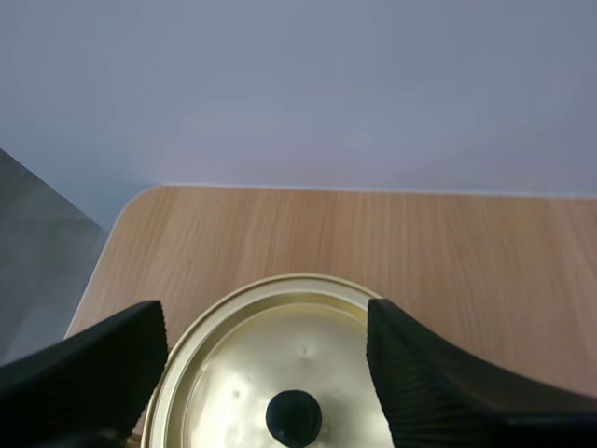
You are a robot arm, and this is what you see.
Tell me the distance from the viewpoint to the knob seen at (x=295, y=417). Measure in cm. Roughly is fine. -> roughly 17 centimeters
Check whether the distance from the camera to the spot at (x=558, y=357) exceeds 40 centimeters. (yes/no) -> no
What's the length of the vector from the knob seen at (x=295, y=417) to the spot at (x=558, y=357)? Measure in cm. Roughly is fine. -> roughly 20 centimeters
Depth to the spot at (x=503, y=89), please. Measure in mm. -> roughly 238 millimeters
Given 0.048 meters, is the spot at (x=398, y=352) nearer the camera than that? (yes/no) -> no
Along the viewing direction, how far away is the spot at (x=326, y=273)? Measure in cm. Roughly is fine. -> roughly 31 centimeters
